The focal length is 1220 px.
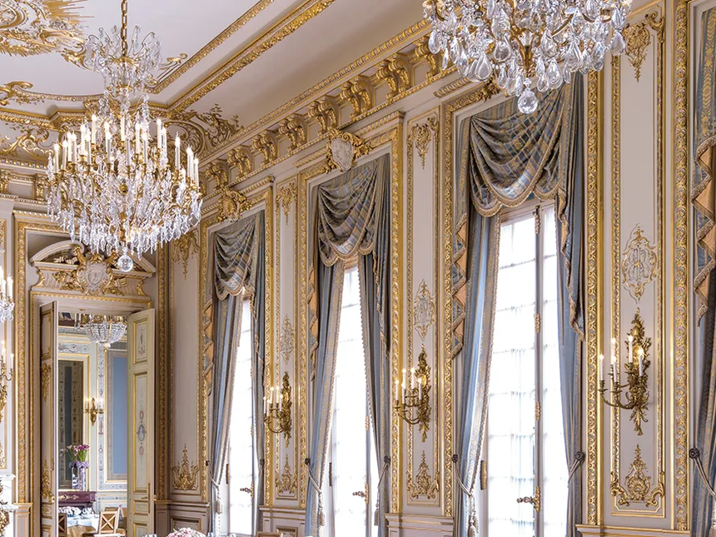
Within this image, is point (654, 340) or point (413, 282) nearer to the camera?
point (654, 340)

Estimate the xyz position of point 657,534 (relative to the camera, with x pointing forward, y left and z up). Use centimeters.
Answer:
(726, -176, -157)

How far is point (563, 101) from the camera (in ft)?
27.2

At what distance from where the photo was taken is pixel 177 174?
6557 millimetres

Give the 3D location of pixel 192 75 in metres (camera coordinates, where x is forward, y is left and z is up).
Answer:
(11.66, 1.59, 1.86)

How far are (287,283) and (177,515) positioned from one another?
3681mm

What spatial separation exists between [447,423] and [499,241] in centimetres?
148

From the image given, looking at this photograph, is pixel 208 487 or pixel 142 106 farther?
pixel 208 487

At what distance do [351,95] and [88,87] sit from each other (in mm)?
3042

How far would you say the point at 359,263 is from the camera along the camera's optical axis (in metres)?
10.8

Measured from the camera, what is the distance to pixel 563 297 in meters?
8.35

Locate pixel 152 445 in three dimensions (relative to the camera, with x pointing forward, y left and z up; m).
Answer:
(14.41, 2.44, -2.11)

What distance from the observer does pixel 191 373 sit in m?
14.0

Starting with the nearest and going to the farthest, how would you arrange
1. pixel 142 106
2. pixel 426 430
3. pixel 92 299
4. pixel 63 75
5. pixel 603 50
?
pixel 603 50, pixel 142 106, pixel 426 430, pixel 63 75, pixel 92 299

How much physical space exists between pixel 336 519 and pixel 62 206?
17.6 feet

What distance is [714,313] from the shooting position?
701cm

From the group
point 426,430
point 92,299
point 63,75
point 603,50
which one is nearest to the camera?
point 603,50

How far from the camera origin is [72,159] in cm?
646

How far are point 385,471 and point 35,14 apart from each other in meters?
4.80

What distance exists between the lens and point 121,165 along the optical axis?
6320 mm

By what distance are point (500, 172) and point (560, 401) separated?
173 centimetres

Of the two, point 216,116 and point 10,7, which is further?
point 216,116

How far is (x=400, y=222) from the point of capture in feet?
33.6
